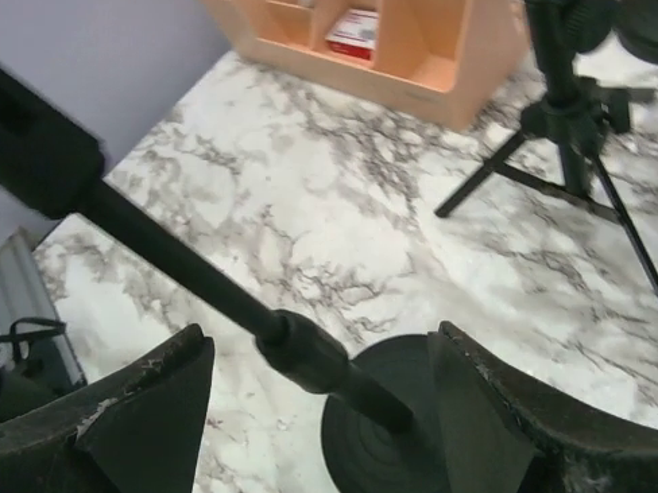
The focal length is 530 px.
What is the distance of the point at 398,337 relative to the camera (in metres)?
0.325

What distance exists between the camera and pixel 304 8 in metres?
0.475

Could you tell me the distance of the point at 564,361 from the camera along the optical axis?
284mm

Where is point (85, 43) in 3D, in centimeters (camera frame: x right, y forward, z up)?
(-26.8, 59.2, 22.3)

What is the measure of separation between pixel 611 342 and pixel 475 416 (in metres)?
0.220

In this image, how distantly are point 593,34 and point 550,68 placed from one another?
0.030 meters

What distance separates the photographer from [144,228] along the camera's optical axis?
14.2cm

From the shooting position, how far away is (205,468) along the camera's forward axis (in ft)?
1.169

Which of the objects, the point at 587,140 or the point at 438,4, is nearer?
the point at 587,140

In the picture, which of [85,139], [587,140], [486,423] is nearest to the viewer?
[486,423]

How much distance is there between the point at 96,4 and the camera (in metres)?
0.580

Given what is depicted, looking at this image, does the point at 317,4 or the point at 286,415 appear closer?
the point at 286,415

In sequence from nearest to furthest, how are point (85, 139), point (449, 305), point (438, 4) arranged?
1. point (85, 139)
2. point (449, 305)
3. point (438, 4)

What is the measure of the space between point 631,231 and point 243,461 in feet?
0.888

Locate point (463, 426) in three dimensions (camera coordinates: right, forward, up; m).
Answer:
(0.028, 0.108, -0.038)

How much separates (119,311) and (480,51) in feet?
1.230

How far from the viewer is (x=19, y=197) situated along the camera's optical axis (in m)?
0.116

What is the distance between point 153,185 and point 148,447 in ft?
1.630

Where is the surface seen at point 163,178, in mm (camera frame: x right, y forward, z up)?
(-174, 562, 71)

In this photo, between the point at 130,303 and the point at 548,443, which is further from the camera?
the point at 130,303

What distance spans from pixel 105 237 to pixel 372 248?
0.316m

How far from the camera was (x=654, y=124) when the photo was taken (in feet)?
1.086

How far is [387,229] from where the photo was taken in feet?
1.271
